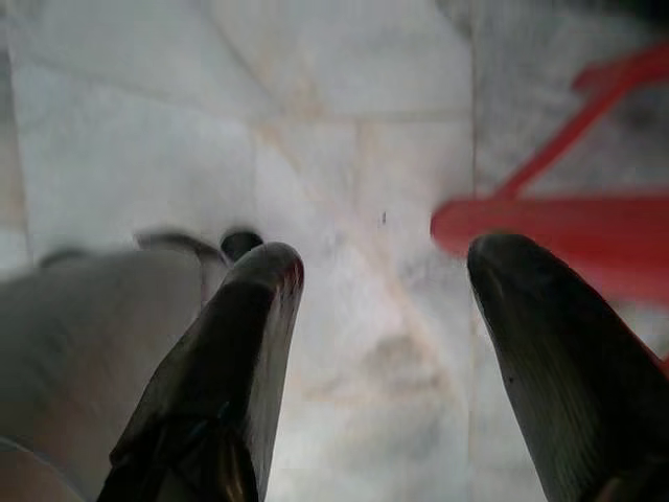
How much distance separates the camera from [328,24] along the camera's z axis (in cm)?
56.3

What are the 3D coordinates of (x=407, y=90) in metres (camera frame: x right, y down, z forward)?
(0.099, -0.217, 0.578)

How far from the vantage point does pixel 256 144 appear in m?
0.579

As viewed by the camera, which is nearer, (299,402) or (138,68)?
(138,68)

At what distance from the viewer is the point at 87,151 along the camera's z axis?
56.9 centimetres

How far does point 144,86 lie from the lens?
0.561m

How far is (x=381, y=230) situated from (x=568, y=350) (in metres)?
0.543

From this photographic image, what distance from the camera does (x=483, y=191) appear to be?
59.7 cm

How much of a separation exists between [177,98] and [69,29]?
6.29 inches

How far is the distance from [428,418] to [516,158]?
40.8 cm

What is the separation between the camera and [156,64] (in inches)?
22.00

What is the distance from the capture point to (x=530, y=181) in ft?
1.957

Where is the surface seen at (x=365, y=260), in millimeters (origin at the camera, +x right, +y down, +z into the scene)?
(44, 18, 611)

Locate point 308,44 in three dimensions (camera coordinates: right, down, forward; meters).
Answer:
(-0.035, -0.274, 0.565)

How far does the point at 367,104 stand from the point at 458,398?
45.6 centimetres

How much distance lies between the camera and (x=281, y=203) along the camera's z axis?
1.941 ft

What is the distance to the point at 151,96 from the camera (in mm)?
564

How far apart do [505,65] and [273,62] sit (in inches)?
12.52

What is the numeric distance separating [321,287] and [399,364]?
0.542 feet
